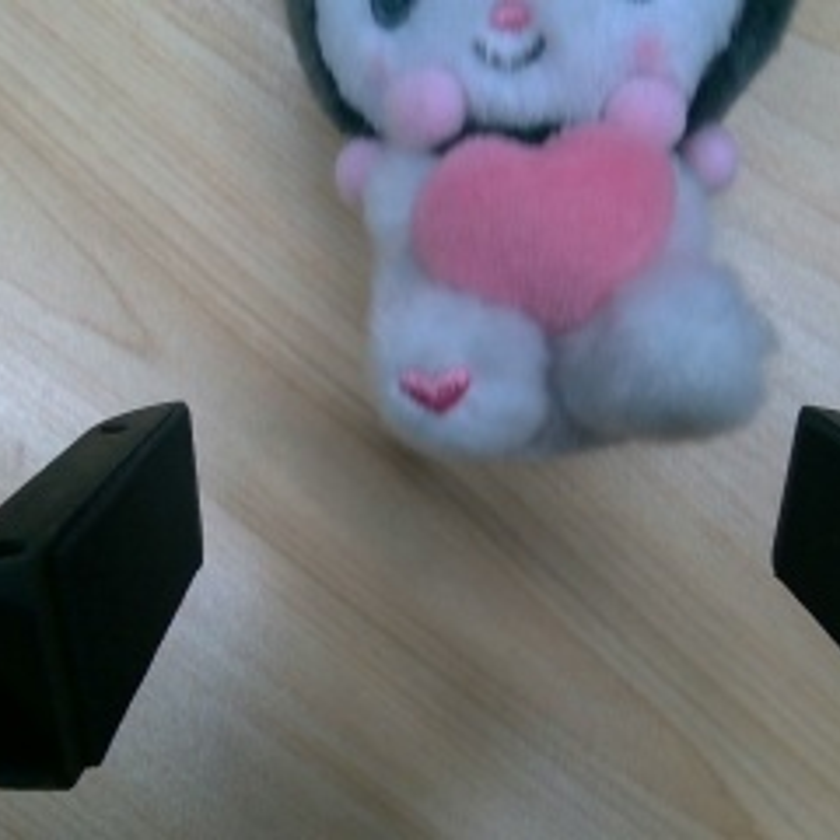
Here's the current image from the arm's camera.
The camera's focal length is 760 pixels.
| the pink heart at (544, 218) width, estimated | 2.8 cm |
| the small plush doll camera distance | 9.2 cm |
| distance from camera to the pink heart at (544, 218) | 8.8 cm |
